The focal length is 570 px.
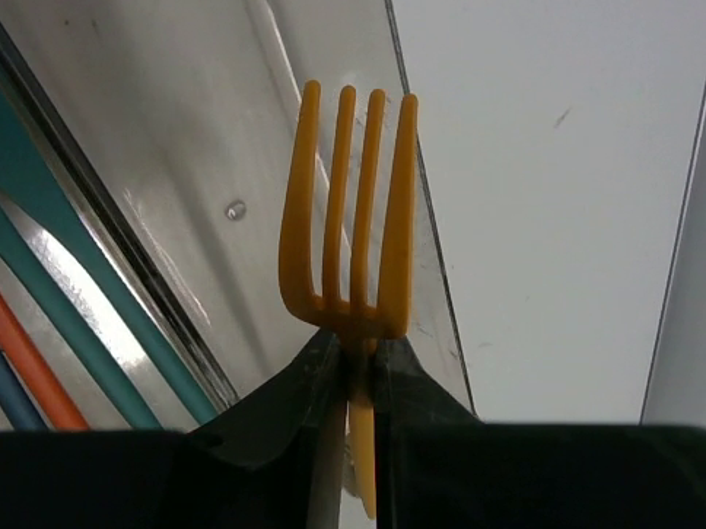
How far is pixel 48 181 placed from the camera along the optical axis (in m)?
0.157

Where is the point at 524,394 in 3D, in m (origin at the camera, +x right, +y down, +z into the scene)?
(0.119, 0.090, 0.386)

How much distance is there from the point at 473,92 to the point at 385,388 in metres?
0.182

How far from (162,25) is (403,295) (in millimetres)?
104

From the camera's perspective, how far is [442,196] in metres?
0.256

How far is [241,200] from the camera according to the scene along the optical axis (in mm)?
195

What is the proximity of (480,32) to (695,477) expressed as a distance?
0.761ft

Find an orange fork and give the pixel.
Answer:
(362, 213)

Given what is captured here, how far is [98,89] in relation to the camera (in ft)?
0.509

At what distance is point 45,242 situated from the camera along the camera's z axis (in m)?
0.162

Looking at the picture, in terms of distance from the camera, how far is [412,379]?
3.90 inches

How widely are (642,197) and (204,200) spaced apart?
1.036ft

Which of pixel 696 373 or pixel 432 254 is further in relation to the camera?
pixel 696 373

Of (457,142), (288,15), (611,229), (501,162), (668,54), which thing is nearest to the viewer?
(288,15)

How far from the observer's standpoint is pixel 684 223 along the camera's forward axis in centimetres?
48.2

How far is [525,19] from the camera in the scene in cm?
24.5

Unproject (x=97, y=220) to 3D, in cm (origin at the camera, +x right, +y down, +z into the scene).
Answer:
(-7.5, -1.3, 16.8)

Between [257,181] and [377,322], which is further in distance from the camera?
[257,181]
